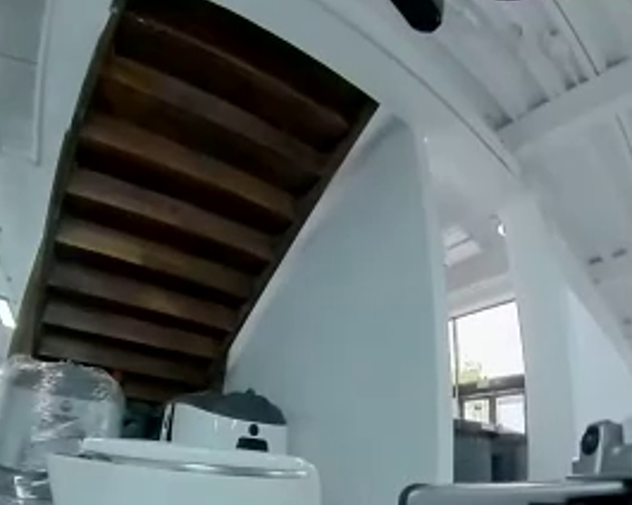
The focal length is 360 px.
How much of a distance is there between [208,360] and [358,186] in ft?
5.064

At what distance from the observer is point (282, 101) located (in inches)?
70.57

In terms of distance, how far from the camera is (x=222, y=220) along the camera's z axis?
2032 mm

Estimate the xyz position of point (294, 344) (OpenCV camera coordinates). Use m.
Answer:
(-0.116, 0.505, 1.957)

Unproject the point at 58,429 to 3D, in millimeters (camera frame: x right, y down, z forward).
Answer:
(-942, 593, 995)

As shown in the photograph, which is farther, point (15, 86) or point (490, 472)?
point (15, 86)

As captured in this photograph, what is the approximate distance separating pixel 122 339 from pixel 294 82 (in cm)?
176.2

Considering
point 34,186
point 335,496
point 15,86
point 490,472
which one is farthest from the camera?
point 34,186

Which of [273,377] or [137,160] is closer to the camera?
[137,160]

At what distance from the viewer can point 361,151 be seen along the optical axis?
2.129 metres

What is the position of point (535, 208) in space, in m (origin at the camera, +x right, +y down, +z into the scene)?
(1.280, -0.314, 2.054)

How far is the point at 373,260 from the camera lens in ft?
5.589

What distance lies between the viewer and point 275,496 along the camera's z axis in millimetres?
137

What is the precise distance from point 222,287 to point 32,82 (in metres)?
1.651

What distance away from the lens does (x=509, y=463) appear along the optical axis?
1650mm

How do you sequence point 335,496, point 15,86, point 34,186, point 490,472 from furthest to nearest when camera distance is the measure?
point 34,186 > point 15,86 > point 490,472 > point 335,496

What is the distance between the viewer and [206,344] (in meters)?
2.362

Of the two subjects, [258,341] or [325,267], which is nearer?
[325,267]

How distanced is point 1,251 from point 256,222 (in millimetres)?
3081

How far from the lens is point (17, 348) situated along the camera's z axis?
174.0cm

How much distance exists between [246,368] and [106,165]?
1516 millimetres

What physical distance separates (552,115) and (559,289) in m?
0.934

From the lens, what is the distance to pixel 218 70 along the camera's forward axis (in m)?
1.640
